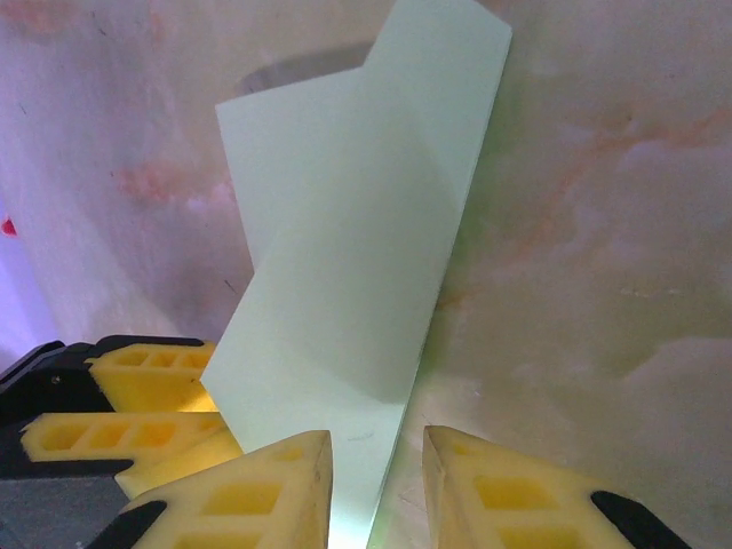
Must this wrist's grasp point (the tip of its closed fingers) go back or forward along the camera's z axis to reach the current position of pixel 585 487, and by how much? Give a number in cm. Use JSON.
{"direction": "back", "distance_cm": 2.8}

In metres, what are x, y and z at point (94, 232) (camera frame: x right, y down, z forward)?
(-0.173, -0.027, 0.278)

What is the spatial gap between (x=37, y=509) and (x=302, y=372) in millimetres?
75

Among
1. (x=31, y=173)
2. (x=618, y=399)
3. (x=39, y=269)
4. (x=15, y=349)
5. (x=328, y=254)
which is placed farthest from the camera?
(x=15, y=349)

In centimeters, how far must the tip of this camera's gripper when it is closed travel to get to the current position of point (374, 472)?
3.0

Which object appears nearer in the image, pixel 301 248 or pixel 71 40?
pixel 301 248

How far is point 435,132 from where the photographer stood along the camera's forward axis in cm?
7.8

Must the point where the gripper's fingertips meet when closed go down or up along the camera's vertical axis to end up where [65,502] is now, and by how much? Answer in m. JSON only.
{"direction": "down", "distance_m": 0.020}

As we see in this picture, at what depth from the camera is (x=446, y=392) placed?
0.101 m

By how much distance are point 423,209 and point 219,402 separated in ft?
0.260

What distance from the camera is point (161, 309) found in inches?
9.02

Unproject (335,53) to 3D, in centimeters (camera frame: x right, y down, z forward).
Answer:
(-0.7, -4.6, 9.2)

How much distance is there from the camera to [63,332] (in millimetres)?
527

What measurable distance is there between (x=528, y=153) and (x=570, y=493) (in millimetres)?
51

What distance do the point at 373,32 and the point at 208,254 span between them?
0.361 feet

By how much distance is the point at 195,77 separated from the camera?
134 mm

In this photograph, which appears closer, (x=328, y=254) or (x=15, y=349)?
(x=328, y=254)

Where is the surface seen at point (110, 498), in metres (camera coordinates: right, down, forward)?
(-0.065, 0.056, 0.110)

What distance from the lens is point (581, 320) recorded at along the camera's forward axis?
0.241 ft

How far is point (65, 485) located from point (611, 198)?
5.26 inches

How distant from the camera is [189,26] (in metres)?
0.128

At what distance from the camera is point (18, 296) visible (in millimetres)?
611

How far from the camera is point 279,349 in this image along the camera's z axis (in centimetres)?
10.7

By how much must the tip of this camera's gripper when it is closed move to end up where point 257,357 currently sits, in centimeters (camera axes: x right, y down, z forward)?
(-2.9, -1.6, 1.8)

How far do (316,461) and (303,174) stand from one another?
6.6 centimetres

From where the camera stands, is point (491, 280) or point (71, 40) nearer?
point (491, 280)

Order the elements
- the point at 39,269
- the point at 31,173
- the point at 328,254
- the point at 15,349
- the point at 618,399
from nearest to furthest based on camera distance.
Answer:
the point at 618,399, the point at 328,254, the point at 31,173, the point at 39,269, the point at 15,349
